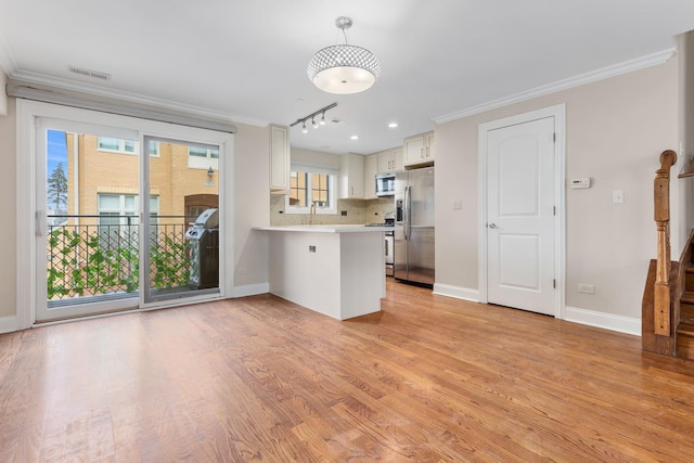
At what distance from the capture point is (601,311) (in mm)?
3078

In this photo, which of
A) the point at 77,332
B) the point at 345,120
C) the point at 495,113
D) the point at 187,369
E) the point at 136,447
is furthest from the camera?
the point at 345,120

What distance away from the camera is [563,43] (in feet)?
8.44

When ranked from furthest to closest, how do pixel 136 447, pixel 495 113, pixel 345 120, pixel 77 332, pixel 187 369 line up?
pixel 345 120 > pixel 495 113 > pixel 77 332 > pixel 187 369 > pixel 136 447

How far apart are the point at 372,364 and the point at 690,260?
10.4 ft

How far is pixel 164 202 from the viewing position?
13.0 ft

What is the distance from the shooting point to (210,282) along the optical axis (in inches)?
170

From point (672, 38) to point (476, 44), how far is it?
1500 mm

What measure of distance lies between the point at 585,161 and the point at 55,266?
5.97m

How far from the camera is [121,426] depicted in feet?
5.19

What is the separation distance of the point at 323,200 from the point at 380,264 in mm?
3216

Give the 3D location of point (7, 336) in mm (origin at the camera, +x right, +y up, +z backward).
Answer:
(-3035, -939, -2881)

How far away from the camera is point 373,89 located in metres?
3.47

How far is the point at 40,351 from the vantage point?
8.25 ft

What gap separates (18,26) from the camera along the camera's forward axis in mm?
2334

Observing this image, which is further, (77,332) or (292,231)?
(292,231)

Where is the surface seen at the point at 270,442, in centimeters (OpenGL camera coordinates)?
(-35, -96, -146)

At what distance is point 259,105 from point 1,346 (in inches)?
131

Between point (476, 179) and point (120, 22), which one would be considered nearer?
point (120, 22)

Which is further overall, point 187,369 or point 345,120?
point 345,120

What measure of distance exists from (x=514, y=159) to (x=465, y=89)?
974 mm

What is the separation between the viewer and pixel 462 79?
323cm

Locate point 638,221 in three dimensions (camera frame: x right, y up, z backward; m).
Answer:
(2.59, 0.09, -2.87)
